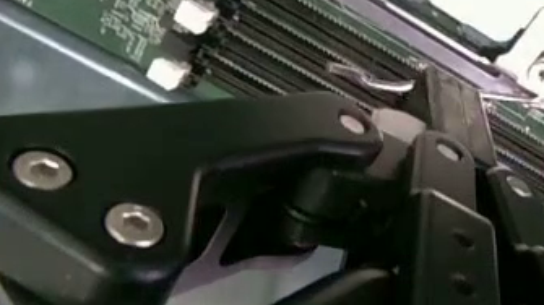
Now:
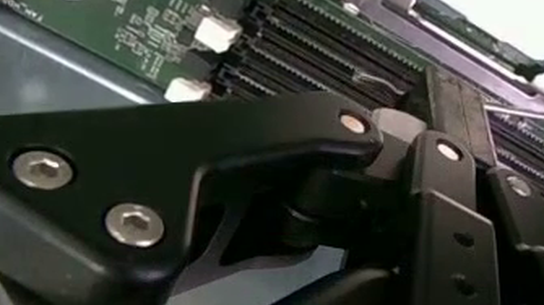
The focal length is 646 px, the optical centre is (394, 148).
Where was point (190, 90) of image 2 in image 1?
[171, 69]
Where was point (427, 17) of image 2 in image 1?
[394, 0]
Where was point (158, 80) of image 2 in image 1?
[141, 61]
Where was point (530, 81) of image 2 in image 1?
[492, 63]
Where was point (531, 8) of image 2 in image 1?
out of view
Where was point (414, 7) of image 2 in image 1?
out of view
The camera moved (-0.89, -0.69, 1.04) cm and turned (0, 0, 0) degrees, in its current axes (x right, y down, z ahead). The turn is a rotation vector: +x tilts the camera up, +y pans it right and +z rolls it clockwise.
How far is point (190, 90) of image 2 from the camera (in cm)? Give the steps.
In image 1: (171, 69)
Lens distortion: small
With the camera's turn undone = (171, 69) rotated by (0, 0, 0) degrees = (171, 69)
Parallax in y = 69 − 90 = -21 px
Pixels from centre = 69 − 148 = -79 px
Depth = (focal length × move down − pixels from centre × move ahead) / parallax = (646 × (-0.69) − (-79) × 1.04) / (-21) = (-445.74 − (-82.16)) / (-21) = -363.58 / (-21) = 17.3 cm
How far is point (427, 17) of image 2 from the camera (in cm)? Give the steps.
In image 1: (394, 0)
Lens distortion: small
With the camera's turn undone = (394, 0) rotated by (0, 0, 0) degrees = (394, 0)
Parallax in x = 394 − 427 = -33 px
Pixels from centre = 394 − 394 = 0 px
Depth = (focal length × move right − pixels from centre × move ahead) / parallax = (646 × (-0.89) − 0 × 1.04) / (-33) = (-574.94 − 0) / (-33) = -574.94 / (-33) = 17.4 cm
